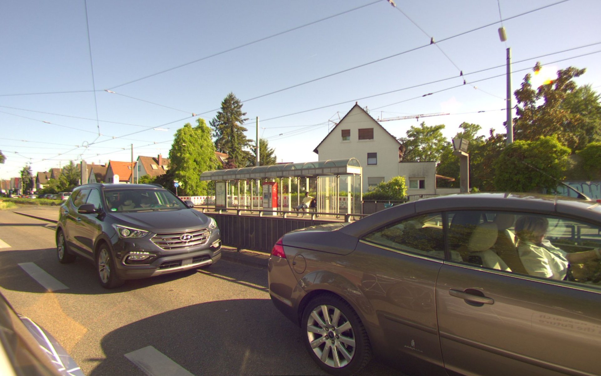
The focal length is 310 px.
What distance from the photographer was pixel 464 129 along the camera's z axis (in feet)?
141

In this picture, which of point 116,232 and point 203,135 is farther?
point 203,135

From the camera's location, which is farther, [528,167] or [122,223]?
[528,167]

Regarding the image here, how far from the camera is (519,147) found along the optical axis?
18932mm

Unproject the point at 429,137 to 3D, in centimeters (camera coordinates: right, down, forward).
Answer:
(2297, -821, 5349)

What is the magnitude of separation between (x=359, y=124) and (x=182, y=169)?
25.7 meters

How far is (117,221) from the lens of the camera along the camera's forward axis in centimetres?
479

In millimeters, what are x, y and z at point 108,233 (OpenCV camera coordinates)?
(-2813, 683, 4685)

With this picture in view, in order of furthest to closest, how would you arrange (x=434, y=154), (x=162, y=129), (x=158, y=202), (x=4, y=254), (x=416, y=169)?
(x=434, y=154)
(x=162, y=129)
(x=416, y=169)
(x=4, y=254)
(x=158, y=202)

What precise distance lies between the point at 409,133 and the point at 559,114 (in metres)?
34.4

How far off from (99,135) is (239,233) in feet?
59.5

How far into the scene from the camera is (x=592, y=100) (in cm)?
3675

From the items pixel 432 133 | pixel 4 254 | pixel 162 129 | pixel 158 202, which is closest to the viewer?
pixel 158 202

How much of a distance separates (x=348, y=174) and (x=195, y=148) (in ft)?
118

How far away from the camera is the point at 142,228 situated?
475 centimetres

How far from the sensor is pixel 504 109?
65.4 ft

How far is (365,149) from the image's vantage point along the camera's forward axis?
3597 cm

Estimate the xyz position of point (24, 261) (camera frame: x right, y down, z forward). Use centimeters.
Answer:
(-591, 158, 680)

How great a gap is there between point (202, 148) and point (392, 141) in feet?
92.8

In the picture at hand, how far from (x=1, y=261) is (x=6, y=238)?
5026 mm

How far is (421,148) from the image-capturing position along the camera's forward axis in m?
58.3

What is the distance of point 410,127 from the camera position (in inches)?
2243

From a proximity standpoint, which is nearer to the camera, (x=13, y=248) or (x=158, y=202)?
(x=158, y=202)
